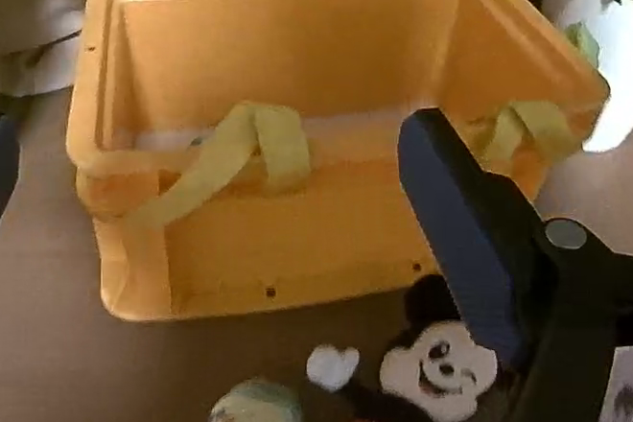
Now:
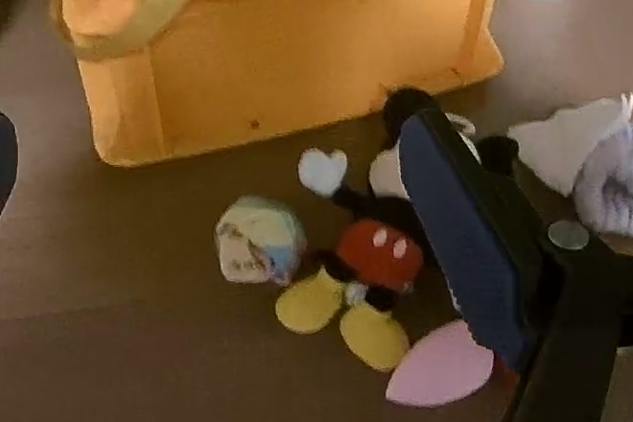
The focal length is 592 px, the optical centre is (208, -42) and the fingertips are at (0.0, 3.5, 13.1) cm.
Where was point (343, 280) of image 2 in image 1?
out of view
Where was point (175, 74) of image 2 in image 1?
[191, 246]
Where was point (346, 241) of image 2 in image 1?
out of view
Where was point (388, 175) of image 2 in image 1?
[399, 374]
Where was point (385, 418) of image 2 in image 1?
out of view
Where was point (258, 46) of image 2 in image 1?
[284, 229]
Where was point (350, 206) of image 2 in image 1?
[355, 400]
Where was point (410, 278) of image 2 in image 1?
out of view
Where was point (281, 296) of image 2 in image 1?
out of view
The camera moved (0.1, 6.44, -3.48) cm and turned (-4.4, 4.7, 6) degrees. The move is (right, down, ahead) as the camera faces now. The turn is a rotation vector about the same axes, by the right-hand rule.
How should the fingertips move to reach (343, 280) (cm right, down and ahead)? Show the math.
Same point in image 1: out of view, so can't triangulate
Estimated depth ~ 24.4 cm
Right of the camera ~ 6.4 cm
Down from the camera ~ 15.2 cm
Offset = (right, down, depth) - fingertips = (6.4, 15.2, 24.4) - (0.0, 3.5, 13.1) = (6.4, 11.7, 11.3) cm
Is that point where the fingertips would close? no
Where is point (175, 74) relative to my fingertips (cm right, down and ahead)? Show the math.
Same point in image 1: (191, 246)
Lens distortion: too large to triangulate
Estimated depth ~ 32.8 cm
Right of the camera = (x - centre x) * depth / focal length = (175 - 208) * 32.8 / 592 = -1.8 cm
Down from the camera = (y - centre y) * depth / focal length = (74 - (-42)) * 32.8 / 592 = 6.4 cm
Offset = (right, down, depth) - fingertips = (-1.8, 6.4, 32.8) - (0.0, 3.5, 13.1) = (-1.8, 2.9, 19.7) cm
Is that point where the fingertips would close? no
